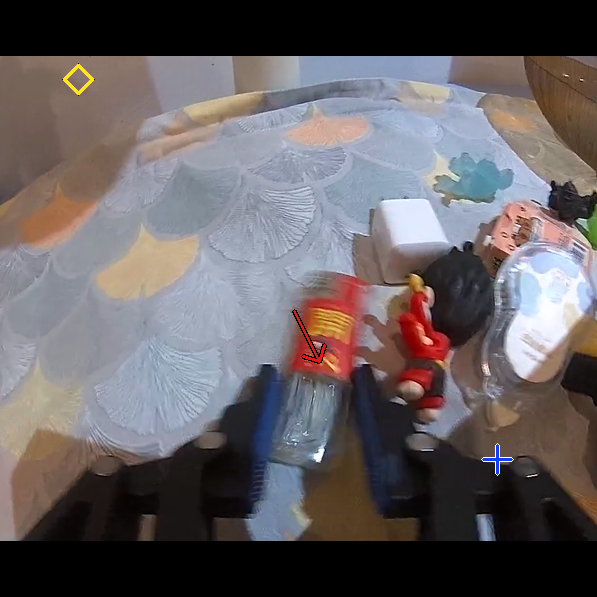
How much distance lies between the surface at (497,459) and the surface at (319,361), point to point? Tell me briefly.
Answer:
Best guess: 75mm.
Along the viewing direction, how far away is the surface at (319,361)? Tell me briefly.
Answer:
Roughly 118mm from the viewpoint.
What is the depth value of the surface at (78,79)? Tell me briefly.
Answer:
About 210mm from the camera.
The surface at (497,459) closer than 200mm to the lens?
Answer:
yes
